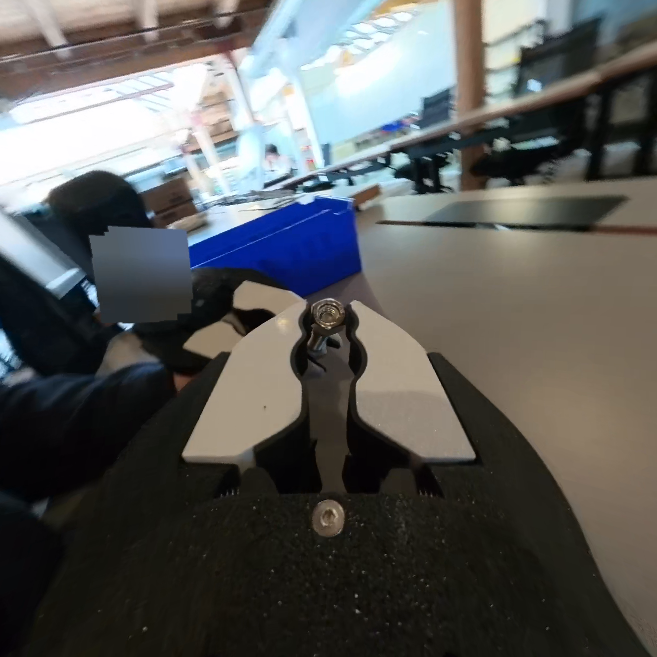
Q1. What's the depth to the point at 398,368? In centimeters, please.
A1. 8.6 cm

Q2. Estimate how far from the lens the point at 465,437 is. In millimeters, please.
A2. 66 mm

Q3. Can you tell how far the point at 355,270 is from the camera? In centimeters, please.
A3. 41.8 cm

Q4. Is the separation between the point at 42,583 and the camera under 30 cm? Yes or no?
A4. yes

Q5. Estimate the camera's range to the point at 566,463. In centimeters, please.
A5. 14.1 cm

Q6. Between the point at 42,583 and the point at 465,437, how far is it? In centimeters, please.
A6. 25.5 cm

